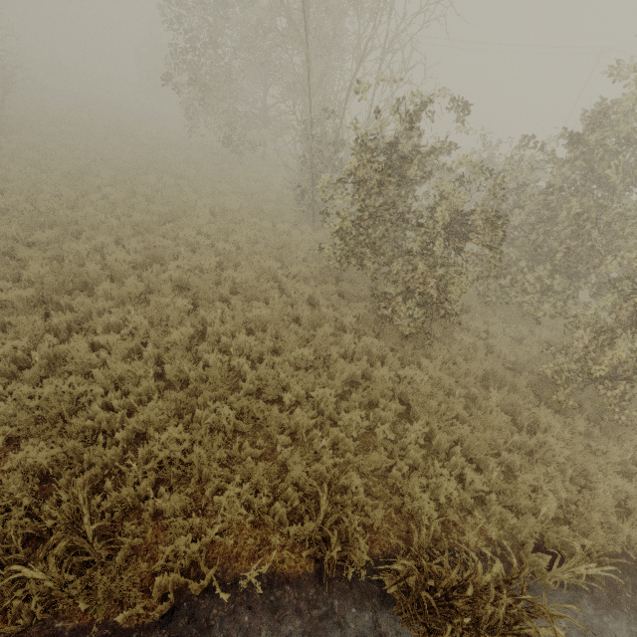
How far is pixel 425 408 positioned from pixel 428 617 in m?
3.37

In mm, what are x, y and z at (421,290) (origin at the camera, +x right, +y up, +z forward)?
(2255, 621, 6973)

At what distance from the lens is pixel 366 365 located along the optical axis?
7.19 m

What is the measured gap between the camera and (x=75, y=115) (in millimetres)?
23484

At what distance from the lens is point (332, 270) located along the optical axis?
396 inches

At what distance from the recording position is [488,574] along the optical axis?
3.33m

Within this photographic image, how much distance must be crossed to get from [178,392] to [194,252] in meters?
6.04

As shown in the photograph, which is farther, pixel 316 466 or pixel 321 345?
pixel 321 345

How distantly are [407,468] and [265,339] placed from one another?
4011 mm

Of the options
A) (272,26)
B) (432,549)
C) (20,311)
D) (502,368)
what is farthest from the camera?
(272,26)

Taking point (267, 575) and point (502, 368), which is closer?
point (267, 575)

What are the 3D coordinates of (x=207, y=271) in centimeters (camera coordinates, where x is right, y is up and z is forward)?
(-335, 143, 962)

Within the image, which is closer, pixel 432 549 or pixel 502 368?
pixel 432 549

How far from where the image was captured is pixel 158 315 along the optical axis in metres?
7.11

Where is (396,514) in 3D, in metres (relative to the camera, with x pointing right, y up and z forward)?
(1.21, -3.03, 4.93)

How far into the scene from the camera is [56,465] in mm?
4461

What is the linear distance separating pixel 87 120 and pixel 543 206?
91.7 feet

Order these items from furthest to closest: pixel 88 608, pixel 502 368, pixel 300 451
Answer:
pixel 502 368
pixel 300 451
pixel 88 608

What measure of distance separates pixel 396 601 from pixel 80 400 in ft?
18.0

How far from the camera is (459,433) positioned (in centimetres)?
622

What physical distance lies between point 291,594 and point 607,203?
10466 millimetres

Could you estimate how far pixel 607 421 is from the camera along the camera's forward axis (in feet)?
22.1
